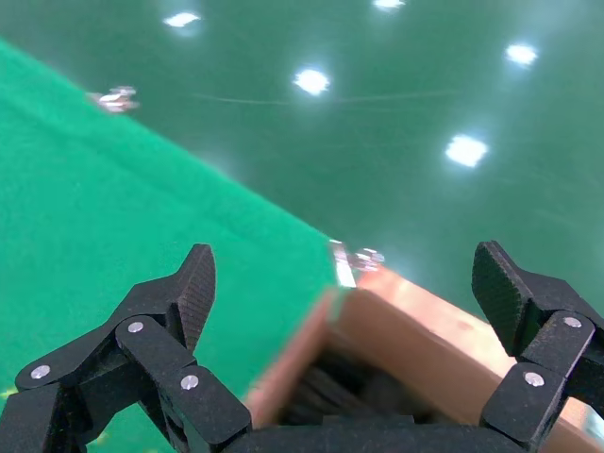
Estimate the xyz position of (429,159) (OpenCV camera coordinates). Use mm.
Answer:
(208, -110, 661)

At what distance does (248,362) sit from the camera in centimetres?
52.5

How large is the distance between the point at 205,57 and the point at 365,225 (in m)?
0.428

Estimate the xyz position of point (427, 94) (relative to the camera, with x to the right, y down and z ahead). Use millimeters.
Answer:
(224, -234, 722)

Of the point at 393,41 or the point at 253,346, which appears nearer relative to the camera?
the point at 253,346

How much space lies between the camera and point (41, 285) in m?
0.552

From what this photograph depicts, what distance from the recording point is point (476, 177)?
0.649 m

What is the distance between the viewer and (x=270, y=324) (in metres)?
0.545

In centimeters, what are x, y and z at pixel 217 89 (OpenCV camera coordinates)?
(-14.4, -23.6, 71.5)

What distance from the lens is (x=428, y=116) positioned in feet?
2.299

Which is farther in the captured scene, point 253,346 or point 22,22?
point 22,22

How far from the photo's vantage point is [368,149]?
66.6cm

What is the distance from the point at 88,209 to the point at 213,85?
11.50 inches

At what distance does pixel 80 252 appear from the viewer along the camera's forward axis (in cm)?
57.2

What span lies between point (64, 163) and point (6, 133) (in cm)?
11.5

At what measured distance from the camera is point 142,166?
0.630 m

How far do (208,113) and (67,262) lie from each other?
0.312 metres

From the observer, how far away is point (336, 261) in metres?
0.580

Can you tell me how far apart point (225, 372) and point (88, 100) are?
494 mm

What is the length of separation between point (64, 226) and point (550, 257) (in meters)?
0.703

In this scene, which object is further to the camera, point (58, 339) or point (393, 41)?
point (393, 41)
